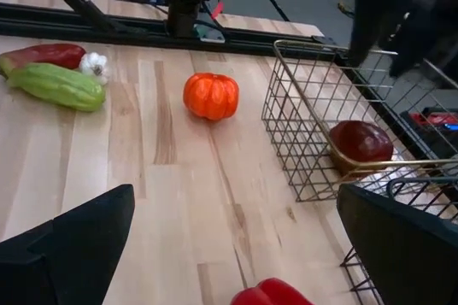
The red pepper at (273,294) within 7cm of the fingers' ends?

No.

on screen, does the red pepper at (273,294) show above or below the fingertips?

Below.

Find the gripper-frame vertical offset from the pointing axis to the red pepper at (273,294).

13.4cm down.

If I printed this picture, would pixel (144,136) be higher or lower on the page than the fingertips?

Higher.

